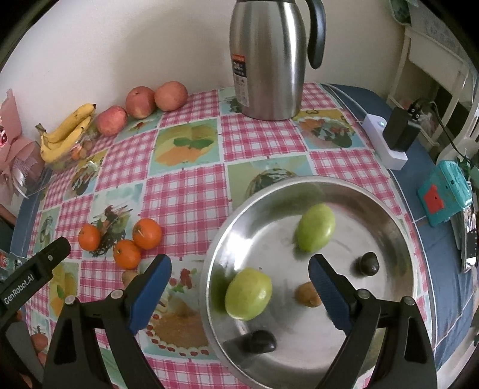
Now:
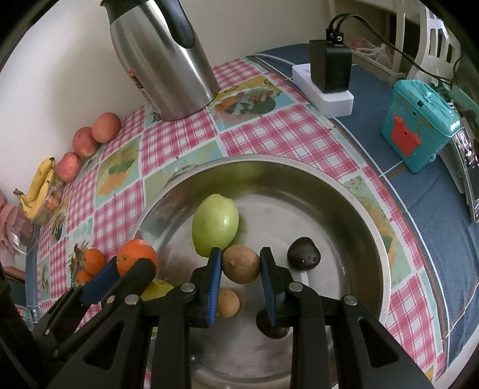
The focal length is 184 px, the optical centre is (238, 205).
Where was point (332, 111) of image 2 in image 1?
[390, 164]
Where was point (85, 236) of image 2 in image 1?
[128, 202]
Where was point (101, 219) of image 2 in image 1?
[157, 188]
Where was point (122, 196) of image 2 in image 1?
[195, 173]
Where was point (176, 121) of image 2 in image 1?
[260, 121]
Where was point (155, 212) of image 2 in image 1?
[257, 204]
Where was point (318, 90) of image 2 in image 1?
[386, 145]
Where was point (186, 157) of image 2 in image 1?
[277, 160]
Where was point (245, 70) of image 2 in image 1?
[323, 98]
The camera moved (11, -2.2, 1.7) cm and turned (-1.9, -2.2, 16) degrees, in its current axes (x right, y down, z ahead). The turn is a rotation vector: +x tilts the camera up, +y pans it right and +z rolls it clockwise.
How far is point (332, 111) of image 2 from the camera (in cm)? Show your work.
In image 1: (390, 164)
Lens distortion: too large to triangulate
Depth ≈ 18.9 cm
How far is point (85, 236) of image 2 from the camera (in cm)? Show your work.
In image 1: (128, 202)
Lens distortion: too large to triangulate
Depth ≈ 23.1 cm
